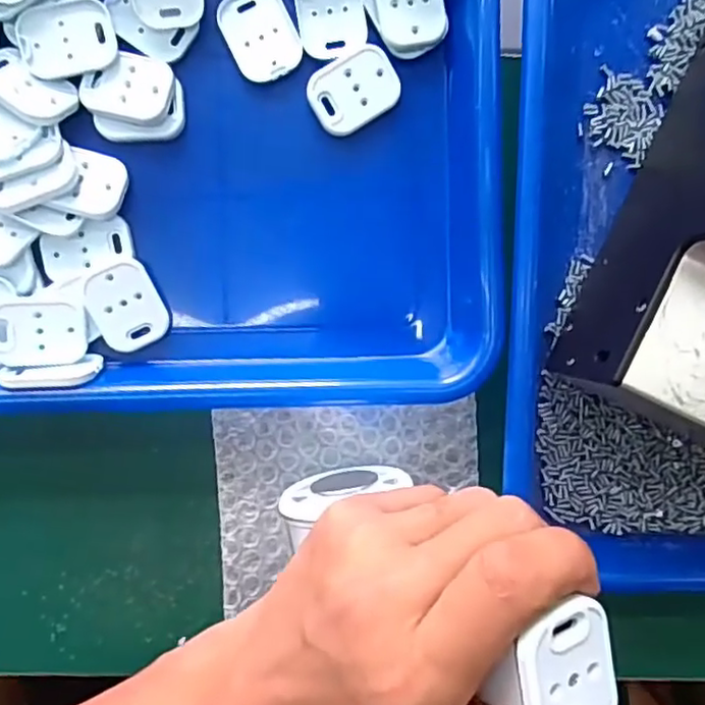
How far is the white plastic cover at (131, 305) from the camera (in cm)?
29.6
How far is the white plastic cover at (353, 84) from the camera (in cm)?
29.6
